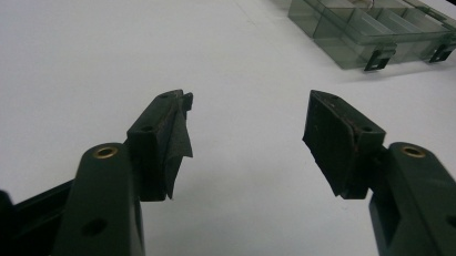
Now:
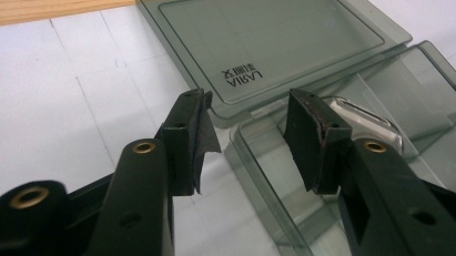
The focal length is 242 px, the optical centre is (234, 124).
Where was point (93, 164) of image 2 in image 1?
[233, 8]
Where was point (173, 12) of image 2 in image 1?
out of view
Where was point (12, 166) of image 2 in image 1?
[205, 2]
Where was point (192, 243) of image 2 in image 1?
[274, 32]
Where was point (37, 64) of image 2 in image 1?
out of view
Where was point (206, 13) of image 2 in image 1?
out of view
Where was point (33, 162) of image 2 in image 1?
[211, 3]
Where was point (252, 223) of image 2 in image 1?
[301, 35]
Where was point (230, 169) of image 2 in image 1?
[290, 21]
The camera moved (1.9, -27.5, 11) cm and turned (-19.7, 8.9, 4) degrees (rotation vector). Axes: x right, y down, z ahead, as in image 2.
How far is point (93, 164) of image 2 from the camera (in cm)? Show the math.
Same point in image 1: (233, 8)
Lens distortion: small
Without the rotation = (233, 8) rotated by (19.7, -8.9, -4) degrees = (175, -122)
Disparity in y = -122 - 164 = -286 px
Pixels from centre = -122 - 124 = -246 px
Depth = (focal length × move down - pixels from centre × move ahead) / disparity = (242 × (-27.5) - (-246) × 11) / (-286) = (-6655 - (-2706)) / (-286) = -3949 / (-286) = 13.8 cm
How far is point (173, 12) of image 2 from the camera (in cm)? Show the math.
Same point in image 1: out of view, so can't triangulate
Depth ≈ 19.2 cm
